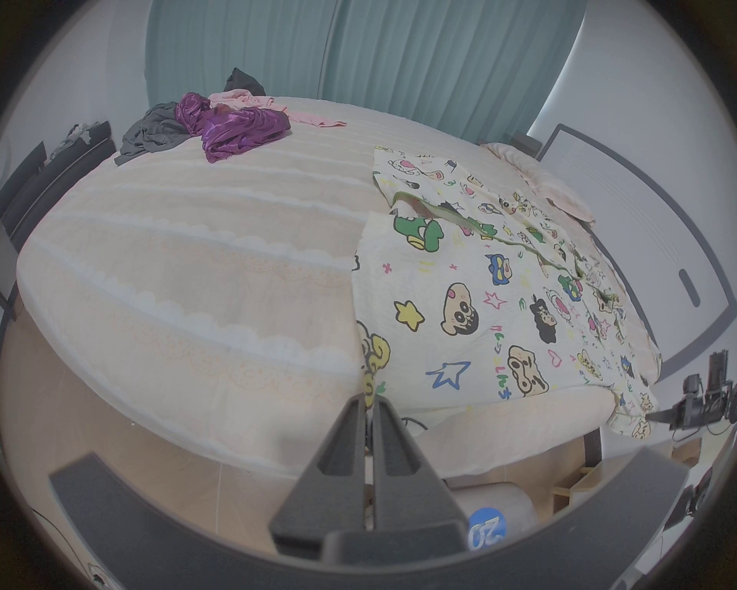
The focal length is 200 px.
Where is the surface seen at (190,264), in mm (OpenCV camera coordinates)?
(-141, -23, 124)

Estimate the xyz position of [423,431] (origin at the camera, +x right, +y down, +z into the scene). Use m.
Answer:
(0.033, 0.080, 0.098)

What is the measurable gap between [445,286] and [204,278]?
0.598 feet

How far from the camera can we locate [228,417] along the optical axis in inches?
3.36

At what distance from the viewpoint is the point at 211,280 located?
122 mm

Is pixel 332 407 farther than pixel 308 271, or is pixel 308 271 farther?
pixel 308 271

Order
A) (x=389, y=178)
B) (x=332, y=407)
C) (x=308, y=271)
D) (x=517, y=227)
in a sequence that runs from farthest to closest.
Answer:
1. (x=517, y=227)
2. (x=389, y=178)
3. (x=308, y=271)
4. (x=332, y=407)

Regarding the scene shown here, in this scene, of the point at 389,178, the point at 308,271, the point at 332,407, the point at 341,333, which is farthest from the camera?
the point at 389,178

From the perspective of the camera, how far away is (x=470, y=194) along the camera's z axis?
30.0cm

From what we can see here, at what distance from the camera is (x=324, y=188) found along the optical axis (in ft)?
0.73

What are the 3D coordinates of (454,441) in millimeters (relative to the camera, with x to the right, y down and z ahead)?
(56, 95, 103)

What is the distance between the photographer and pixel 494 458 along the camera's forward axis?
0.10 meters

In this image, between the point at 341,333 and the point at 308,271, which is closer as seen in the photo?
the point at 341,333

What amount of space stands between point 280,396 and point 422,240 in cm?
15.3

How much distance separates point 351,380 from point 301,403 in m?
0.03

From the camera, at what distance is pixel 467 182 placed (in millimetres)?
324

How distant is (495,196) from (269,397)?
1.483 ft

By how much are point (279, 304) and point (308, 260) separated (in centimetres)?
4.5

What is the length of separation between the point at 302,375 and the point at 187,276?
4.60 inches

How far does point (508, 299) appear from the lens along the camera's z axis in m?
0.16

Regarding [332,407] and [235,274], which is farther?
[235,274]

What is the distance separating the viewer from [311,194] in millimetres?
211

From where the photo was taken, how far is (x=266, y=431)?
0.288 ft
